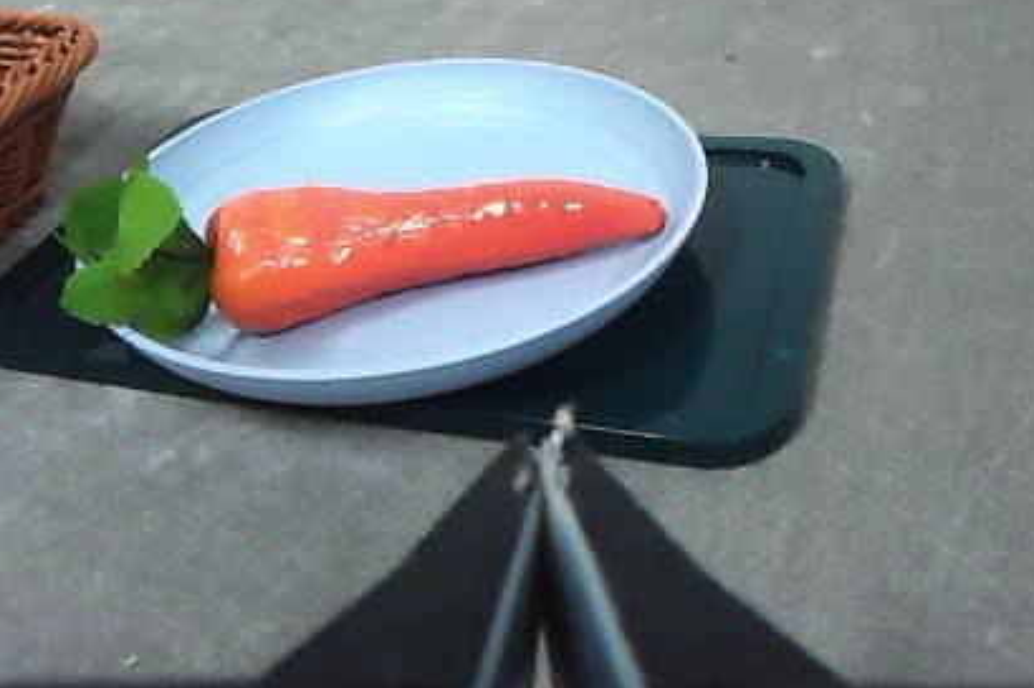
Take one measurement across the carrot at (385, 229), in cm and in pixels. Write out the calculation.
Physical size ≈ 11.6 cm
Edges: (210, 275), (579, 179)
Size in pixels = √((579 − 210)² + (275 − 179)²) = 381 px
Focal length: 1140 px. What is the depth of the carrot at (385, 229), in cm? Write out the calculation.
Distance from the camera = focal length × physical size / size in pixels = 1140 × 11.6 / 381 = 34.7 cm
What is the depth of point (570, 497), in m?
0.11
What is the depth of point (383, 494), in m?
0.30
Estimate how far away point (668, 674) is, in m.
0.08
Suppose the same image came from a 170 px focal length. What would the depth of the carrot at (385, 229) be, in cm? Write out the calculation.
Distance from the camera = focal length × physical size / size in pixels = 170 × 11.6 / 381 = 5.2 cm
